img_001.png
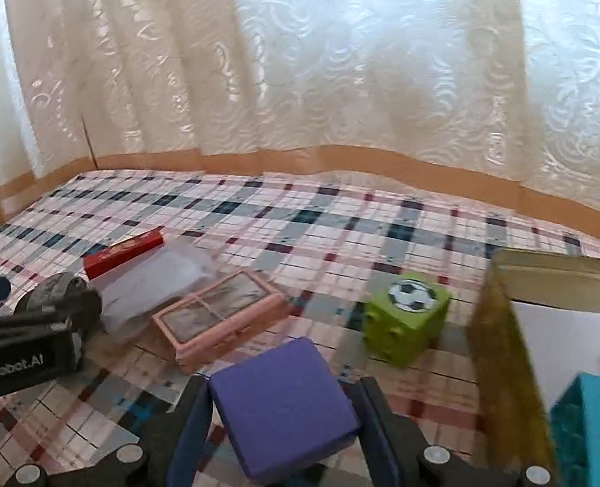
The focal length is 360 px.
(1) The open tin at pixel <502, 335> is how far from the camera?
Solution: 14.1 centimetres
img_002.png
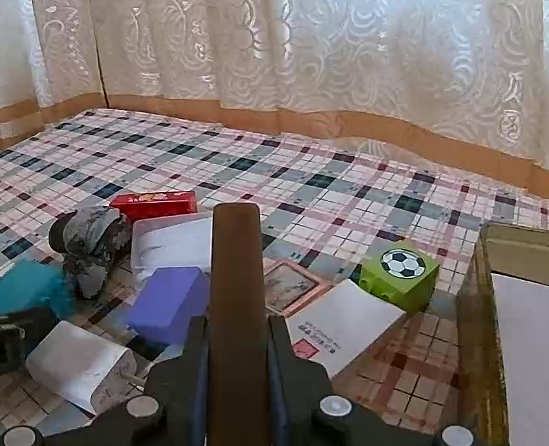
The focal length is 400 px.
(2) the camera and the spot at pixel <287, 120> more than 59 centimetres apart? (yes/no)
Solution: no
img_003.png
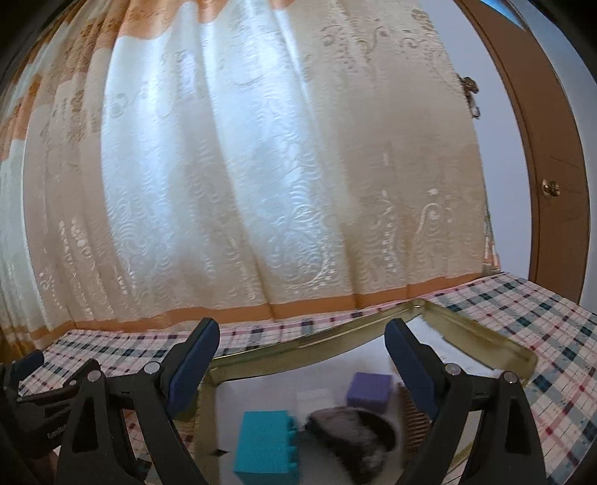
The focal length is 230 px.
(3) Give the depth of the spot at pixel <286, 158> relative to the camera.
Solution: 31.8 centimetres
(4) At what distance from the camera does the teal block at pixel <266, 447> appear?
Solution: 12.0 centimetres
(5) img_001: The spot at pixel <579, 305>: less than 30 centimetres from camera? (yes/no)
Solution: yes
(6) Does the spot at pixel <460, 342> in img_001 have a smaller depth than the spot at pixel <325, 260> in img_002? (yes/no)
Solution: yes
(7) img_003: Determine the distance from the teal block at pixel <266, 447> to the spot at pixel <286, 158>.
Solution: 34.5 centimetres
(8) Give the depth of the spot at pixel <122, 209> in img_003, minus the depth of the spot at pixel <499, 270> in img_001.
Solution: 16.1 centimetres
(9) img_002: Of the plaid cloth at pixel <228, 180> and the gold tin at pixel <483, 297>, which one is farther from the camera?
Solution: the plaid cloth
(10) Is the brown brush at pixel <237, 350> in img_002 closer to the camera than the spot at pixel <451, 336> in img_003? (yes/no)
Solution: yes
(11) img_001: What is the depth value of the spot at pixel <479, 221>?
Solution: 30.7 centimetres
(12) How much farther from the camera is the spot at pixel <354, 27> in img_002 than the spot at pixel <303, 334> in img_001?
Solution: 17.2 centimetres
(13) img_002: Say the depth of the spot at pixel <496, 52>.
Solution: 29.5 centimetres
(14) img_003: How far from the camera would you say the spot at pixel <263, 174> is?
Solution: 33.0 centimetres
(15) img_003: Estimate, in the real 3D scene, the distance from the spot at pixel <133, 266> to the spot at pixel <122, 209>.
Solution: 11.0 centimetres
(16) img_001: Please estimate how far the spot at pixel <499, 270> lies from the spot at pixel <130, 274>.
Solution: 21.9 centimetres
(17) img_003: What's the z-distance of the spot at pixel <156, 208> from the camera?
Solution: 36.7 centimetres
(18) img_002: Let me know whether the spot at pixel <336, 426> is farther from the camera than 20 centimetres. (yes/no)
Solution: no
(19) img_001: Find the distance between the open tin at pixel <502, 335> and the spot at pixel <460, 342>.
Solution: 5.0 centimetres
